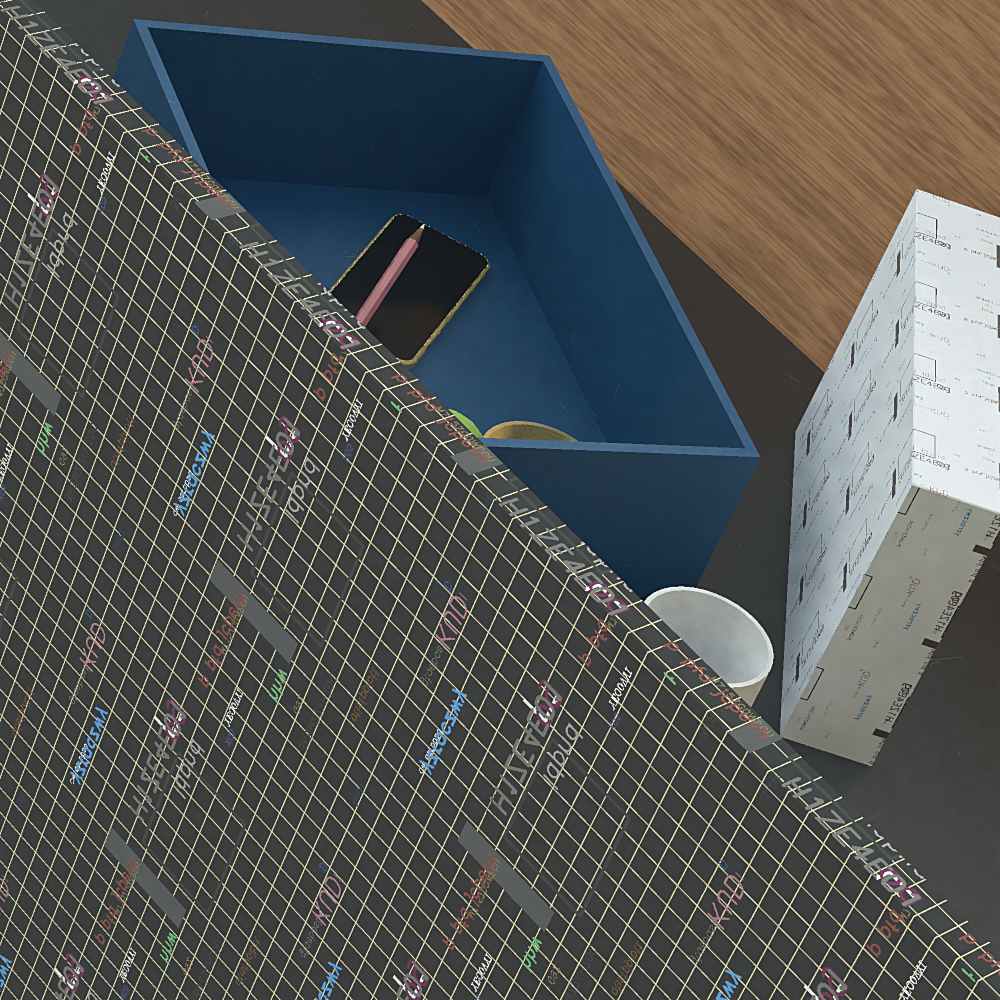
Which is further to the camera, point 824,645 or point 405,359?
point 405,359

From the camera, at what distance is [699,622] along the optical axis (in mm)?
2491

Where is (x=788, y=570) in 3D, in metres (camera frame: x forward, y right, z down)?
(2.673, 0.184, 0.045)

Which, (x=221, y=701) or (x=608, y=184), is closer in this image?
(x=221, y=701)

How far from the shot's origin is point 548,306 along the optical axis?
2.785 m

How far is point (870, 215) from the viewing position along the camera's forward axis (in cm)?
314.9

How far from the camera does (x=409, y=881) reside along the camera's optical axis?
1781mm

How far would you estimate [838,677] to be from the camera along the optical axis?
8.242ft

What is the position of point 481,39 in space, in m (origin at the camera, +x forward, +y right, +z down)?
(3.392, -0.015, -0.373)

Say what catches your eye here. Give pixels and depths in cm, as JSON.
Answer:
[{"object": "phone", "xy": [414, 289], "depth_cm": 274.8}]

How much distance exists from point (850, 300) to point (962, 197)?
14.4 cm

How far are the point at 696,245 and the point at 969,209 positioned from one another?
63.1 centimetres

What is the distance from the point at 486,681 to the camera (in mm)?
1716

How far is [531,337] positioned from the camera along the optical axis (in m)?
2.766

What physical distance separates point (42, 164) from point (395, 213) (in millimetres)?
996

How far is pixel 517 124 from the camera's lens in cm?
283.4

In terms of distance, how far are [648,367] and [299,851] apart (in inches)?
34.81

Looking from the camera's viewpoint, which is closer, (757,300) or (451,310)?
(451,310)
